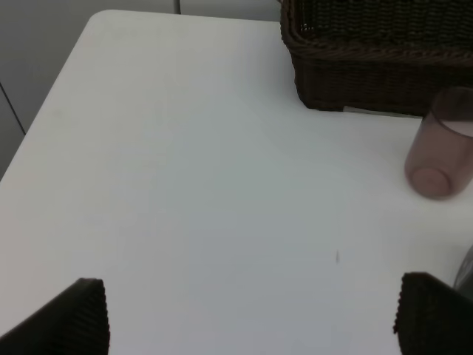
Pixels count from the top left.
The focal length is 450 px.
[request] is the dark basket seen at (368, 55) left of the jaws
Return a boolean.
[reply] false
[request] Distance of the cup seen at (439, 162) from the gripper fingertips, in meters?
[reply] 0.348m
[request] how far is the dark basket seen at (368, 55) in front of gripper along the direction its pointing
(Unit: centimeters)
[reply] 35.7cm
